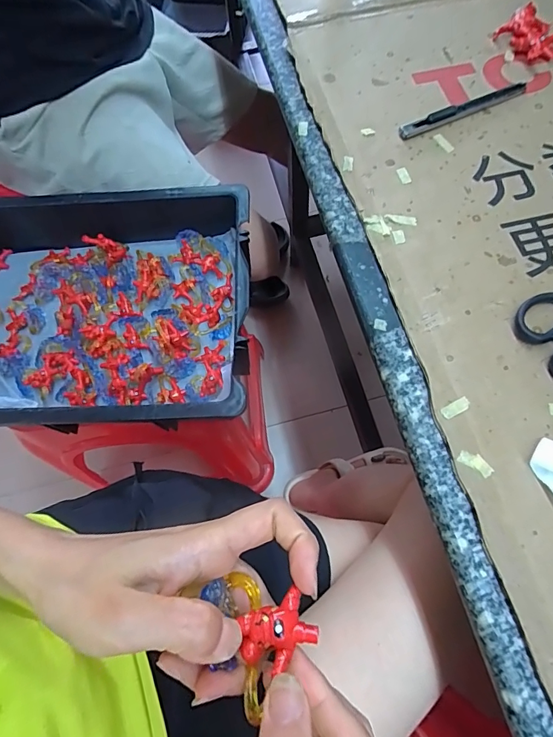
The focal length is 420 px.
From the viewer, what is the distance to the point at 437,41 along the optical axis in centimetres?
39.3

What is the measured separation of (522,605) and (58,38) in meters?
0.796

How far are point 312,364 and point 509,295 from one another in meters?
0.797

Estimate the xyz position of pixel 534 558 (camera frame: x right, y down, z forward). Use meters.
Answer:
(0.140, 0.103, 0.228)

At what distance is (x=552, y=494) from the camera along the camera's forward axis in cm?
23.5

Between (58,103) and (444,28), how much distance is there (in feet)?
1.589

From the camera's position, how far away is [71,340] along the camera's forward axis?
54.4cm

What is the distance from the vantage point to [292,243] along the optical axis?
1107 mm

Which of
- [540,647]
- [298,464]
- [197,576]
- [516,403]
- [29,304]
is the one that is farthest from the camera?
[298,464]

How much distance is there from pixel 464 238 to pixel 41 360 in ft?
1.672

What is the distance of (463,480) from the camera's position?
24.8cm

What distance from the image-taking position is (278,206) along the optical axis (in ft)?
3.943

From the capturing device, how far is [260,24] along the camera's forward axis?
17.16 inches

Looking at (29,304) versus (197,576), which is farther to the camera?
(29,304)

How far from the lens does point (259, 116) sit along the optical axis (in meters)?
0.891

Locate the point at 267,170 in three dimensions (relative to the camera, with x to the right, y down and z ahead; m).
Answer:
(-0.023, -0.499, 1.053)

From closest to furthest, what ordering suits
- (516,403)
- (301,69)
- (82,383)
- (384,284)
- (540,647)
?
(540,647) < (516,403) < (384,284) < (301,69) < (82,383)

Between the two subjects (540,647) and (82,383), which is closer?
(540,647)

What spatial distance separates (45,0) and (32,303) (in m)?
0.391

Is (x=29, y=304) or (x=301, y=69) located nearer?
(x=301, y=69)

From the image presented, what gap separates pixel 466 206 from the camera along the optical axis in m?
0.321

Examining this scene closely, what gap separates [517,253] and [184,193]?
1.324ft

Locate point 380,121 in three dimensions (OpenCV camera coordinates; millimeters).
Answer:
(89, -211, 358)
